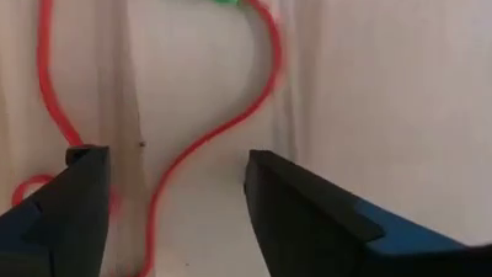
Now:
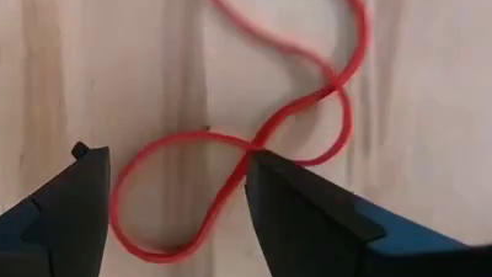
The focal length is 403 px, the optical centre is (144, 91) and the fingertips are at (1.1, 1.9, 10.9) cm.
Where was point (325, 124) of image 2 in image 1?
[249, 139]
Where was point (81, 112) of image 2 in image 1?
[23, 136]
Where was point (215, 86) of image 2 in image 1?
[147, 107]
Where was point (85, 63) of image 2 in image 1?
[24, 90]
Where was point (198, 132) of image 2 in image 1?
[135, 149]
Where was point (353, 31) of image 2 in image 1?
[271, 54]
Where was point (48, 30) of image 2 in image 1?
out of view
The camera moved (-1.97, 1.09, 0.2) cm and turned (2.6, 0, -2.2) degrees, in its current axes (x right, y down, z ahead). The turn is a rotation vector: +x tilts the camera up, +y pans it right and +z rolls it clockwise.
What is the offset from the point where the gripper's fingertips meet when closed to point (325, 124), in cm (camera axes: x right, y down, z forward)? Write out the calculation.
Same point in image 1: (249, 139)
Lens distortion: small
With the camera's turn undone = (249, 139) rotated by (-2.6, 0, 2.2) degrees = (247, 162)
Shift in x = 247 - 325 = -78 px
Pixels from centre = 247 - 144 = 103 px
Depth = (focal length * move right - pixels from centre * move ahead) / shift = (403 * (-1.97) - 103 * 0.2) / (-78) = (-793.91 - 20.6) / (-78) = -814.51 / (-78) = 10.4 cm
Right of the camera = (x - centre x) * depth / focal length = (325 - 144) * 10.4 / 403 = 4.7 cm
Down from the camera = (y - centre y) * depth / focal length = (124 - 91) * 10.4 / 403 = 0.9 cm
Offset = (right, down, depth) - fingertips = (4.7, 0.9, 10.4) - (1.1, 1.9, 10.9) = (3.6, -1.0, -0.5) cm
Would the fingertips close on that exact spot? maybe
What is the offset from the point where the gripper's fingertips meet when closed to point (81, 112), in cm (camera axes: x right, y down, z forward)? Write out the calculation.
Same point in image 1: (23, 136)
Lens distortion: small
With the camera's turn undone = (23, 136) rotated by (-2.6, 0, 2.2) degrees = (20, 150)
Shift in x = 20 - 81 = -61 px
Pixels from centre = 20 - 144 = -124 px
Depth = (focal length * move right - pixels from centre * move ahead) / shift = (403 * (-1.97) - (-124) * 0.2) / (-61) = (-793.91 - (-24.8)) / (-61) = -769.11 / (-61) = 12.6 cm
Right of the camera = (x - centre x) * depth / focal length = (81 - 144) * 12.6 / 403 = -2.0 cm
Down from the camera = (y - centre y) * depth / focal length = (112 - 91) * 12.6 / 403 = 0.7 cm
Offset = (right, down, depth) - fingertips = (-2.0, 0.7, 12.6) - (1.1, 1.9, 10.9) = (-3.1, -1.2, 1.7) cm
Would the fingertips close on that exact spot? no
